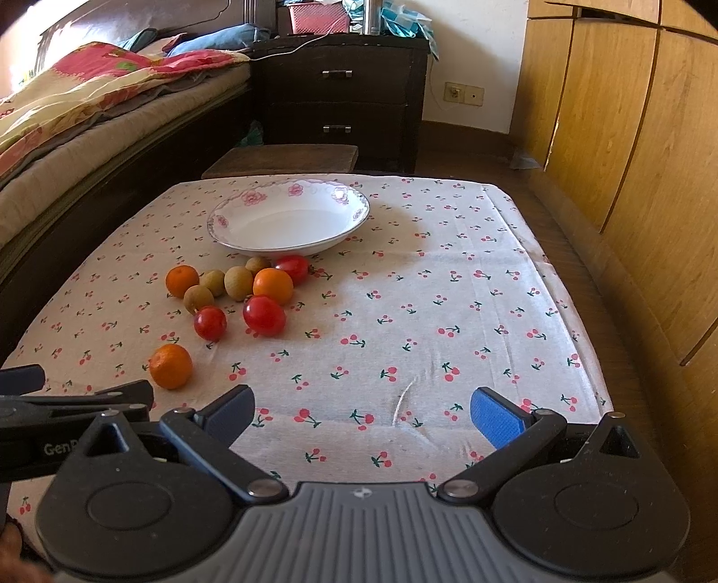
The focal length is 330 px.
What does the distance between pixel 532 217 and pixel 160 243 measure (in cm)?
104.2

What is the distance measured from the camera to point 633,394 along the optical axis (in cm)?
49.6

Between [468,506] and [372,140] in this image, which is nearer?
[468,506]

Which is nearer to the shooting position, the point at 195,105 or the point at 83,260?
the point at 83,260

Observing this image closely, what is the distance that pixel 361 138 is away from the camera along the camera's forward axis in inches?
40.23

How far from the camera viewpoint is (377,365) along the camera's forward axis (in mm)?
248

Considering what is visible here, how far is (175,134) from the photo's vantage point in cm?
54.9

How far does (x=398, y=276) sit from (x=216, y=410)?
0.251 m

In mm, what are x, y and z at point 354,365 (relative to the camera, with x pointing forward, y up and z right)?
(247, -40, -6)

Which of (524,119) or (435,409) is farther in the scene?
(524,119)

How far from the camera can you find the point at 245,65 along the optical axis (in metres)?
0.799

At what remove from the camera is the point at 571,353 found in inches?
9.76

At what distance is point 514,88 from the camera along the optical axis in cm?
111.2

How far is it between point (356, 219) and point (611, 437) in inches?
13.30

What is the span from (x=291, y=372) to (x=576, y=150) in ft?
3.326

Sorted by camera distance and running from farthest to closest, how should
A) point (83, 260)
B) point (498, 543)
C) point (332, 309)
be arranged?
point (83, 260)
point (332, 309)
point (498, 543)

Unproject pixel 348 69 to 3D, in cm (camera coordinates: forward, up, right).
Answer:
(84.5, 75.8, -4.4)

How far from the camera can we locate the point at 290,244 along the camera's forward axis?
35.3 centimetres

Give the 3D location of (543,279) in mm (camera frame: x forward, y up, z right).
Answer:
(319, 35, 193)

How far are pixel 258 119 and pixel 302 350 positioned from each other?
1029 millimetres

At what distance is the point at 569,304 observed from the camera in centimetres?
29.4

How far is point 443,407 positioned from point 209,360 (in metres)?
0.181

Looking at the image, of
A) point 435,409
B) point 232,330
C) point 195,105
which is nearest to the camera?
point 435,409
